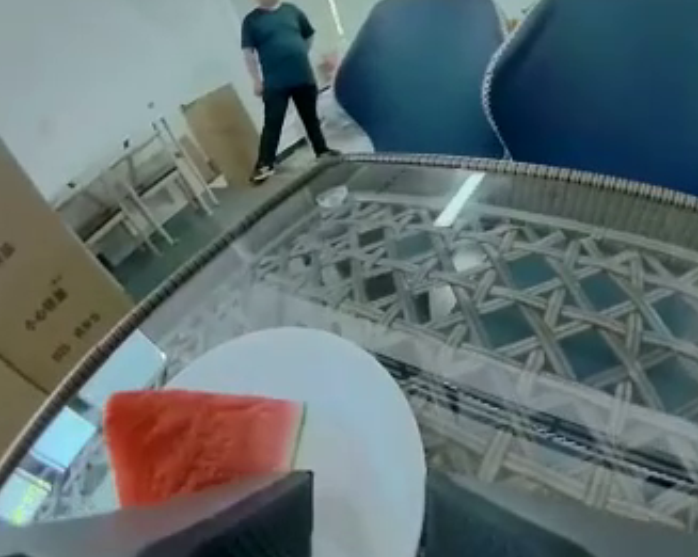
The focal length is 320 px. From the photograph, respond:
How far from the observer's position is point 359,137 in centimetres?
323.0

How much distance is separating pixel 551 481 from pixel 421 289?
0.12 m

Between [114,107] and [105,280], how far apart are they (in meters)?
1.86

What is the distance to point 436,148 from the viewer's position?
680mm

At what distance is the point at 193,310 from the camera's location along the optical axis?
0.807 feet

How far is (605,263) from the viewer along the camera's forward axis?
0.15 metres

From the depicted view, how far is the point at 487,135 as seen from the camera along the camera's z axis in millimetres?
584

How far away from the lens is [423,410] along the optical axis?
0.433 ft

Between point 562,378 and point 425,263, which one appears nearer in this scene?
point 562,378

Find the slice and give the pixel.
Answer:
(201, 442)

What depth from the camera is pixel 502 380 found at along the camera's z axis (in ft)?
0.42

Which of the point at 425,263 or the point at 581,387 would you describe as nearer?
the point at 581,387

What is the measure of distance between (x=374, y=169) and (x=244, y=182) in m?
2.66

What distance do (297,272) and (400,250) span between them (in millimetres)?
78

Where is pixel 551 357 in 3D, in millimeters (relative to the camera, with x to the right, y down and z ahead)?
(94, 35, 129)

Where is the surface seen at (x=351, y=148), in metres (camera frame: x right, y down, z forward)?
(0.010, -1.249, 3.023)

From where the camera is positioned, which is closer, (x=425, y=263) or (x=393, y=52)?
(x=425, y=263)

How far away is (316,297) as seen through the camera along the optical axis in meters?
0.21
